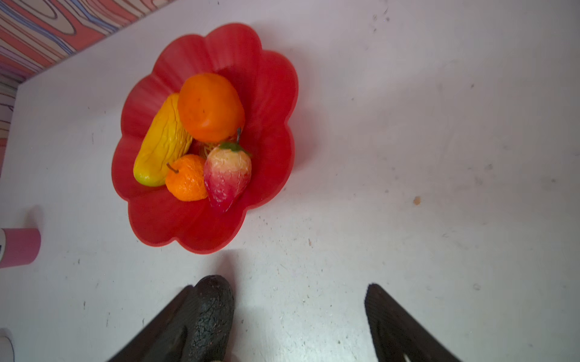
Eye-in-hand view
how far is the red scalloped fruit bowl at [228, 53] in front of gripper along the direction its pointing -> 9.4 inches.
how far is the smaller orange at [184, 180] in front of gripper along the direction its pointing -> 6.1 inches.
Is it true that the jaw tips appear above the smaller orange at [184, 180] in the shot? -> No.
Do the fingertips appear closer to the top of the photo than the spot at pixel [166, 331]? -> Yes.
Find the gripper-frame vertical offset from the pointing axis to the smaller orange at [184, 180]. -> Down by 0.8 inches.
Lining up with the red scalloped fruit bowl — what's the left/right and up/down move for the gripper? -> Left by 2.4 inches and up by 4.2 inches.
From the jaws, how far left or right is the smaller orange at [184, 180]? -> Left by 4.3 inches.
